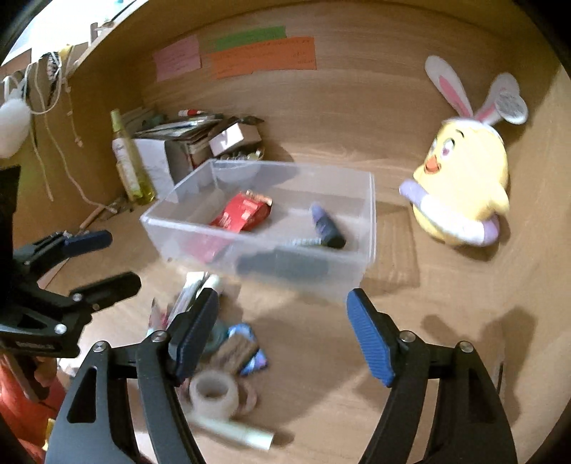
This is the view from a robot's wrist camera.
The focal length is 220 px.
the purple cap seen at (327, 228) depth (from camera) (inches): 10.4
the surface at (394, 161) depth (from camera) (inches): 13.3
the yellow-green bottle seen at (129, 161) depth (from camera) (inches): 13.4
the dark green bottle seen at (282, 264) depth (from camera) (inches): 7.9
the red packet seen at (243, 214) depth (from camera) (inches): 12.0
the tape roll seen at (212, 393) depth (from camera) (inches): 5.6
